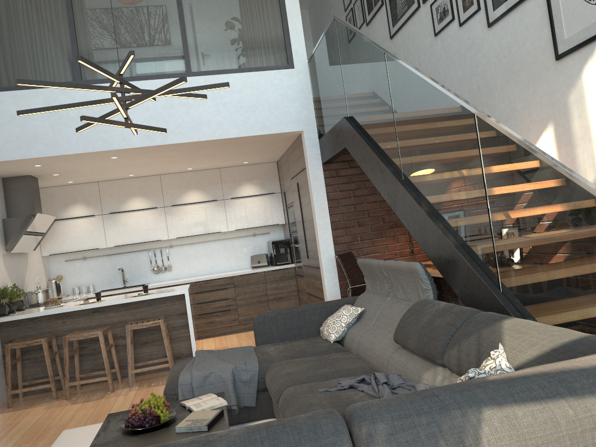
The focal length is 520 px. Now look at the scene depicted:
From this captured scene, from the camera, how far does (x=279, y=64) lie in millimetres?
5779

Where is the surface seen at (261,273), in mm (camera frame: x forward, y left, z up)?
(7400, 530, -713)

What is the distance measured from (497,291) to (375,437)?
1.58m

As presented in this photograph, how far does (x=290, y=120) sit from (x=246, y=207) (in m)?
2.25

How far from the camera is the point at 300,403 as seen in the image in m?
2.60

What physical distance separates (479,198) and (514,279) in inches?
18.4

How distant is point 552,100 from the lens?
12.3ft

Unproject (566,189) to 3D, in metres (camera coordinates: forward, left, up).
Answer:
(2.09, -1.09, 0.14)

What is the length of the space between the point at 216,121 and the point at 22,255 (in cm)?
306

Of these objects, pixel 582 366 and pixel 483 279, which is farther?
pixel 483 279

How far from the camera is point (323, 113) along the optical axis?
5.59m

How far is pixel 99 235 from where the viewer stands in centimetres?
728

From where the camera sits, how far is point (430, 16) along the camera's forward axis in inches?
211

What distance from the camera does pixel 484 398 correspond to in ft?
4.64

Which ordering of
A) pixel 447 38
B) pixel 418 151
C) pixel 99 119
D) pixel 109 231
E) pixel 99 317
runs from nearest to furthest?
pixel 99 119, pixel 418 151, pixel 447 38, pixel 99 317, pixel 109 231

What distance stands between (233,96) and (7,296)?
3141 millimetres

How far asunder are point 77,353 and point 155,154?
2.30 metres

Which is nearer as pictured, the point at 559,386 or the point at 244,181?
the point at 559,386

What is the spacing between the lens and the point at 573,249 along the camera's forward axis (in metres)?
2.10

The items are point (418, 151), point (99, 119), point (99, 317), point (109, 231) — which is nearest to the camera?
point (99, 119)

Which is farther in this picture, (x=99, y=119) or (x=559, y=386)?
(x=99, y=119)

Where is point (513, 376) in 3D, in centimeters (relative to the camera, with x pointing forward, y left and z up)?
(149, -62, -44)

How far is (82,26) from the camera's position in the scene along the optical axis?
5.42 m
